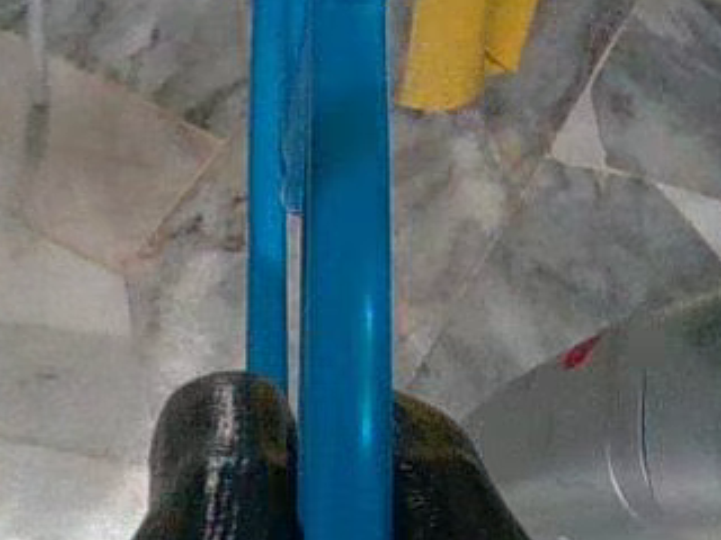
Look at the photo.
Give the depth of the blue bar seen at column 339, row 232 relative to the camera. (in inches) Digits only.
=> 2.9
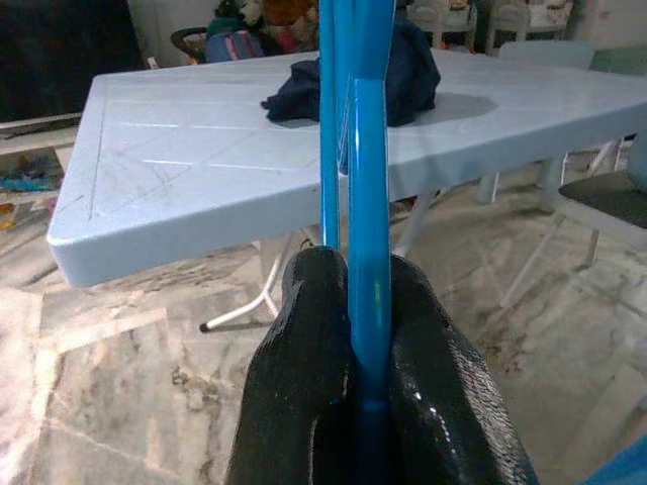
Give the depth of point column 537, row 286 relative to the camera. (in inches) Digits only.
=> 51.6
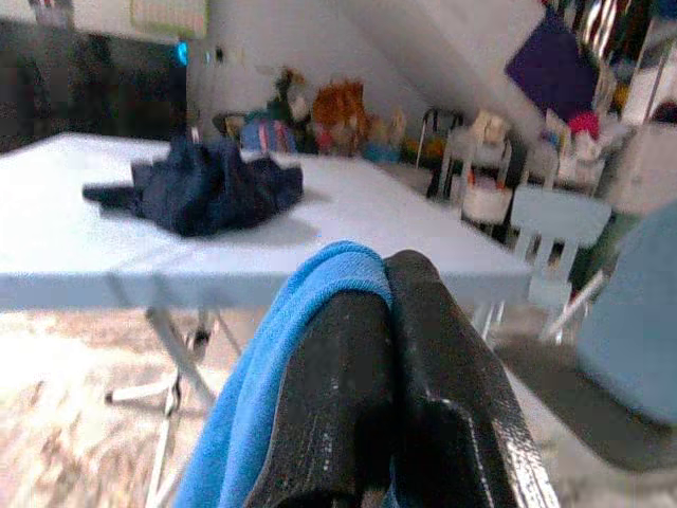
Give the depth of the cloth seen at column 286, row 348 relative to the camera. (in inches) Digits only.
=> 2.7
